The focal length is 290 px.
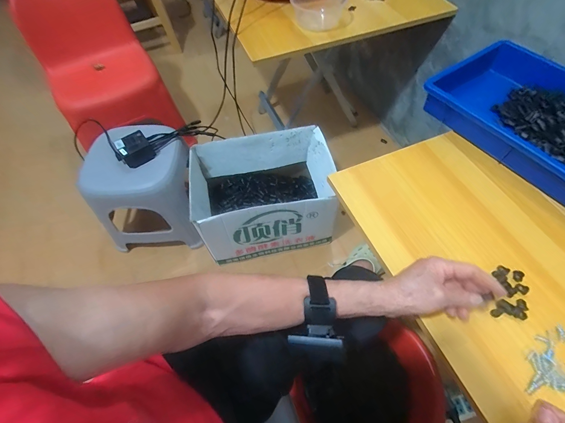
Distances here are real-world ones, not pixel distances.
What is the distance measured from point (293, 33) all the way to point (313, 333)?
0.861 meters

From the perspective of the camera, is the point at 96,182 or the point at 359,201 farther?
the point at 96,182

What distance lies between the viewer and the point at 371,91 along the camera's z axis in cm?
119.3

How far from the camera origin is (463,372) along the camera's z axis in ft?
1.137

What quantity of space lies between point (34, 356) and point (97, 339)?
0.146 ft

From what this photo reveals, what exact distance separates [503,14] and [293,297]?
829 millimetres

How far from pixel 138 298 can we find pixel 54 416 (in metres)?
0.096

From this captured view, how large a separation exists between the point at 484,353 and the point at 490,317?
45 millimetres

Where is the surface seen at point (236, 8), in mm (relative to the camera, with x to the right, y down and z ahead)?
(-118, -527, 750)

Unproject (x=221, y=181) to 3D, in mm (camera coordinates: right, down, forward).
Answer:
(-206, -101, 982)

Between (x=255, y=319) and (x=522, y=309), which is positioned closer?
(x=255, y=319)

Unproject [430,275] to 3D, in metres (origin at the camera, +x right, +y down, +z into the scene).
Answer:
(0.167, 0.072, 0.327)

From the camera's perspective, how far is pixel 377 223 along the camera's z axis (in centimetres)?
51.3

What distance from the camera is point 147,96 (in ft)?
3.124

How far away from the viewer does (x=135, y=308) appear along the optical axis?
246mm

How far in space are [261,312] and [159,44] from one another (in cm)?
186.0

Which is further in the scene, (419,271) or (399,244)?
(399,244)

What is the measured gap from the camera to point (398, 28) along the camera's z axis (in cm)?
79.0

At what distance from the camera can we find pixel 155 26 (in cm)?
151.6

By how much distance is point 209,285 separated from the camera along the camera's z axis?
1.047 ft

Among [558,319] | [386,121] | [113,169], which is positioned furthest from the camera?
[386,121]

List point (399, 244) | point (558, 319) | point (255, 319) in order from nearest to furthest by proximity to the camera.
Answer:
point (255, 319)
point (558, 319)
point (399, 244)

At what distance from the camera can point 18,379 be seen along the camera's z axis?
6.51 inches
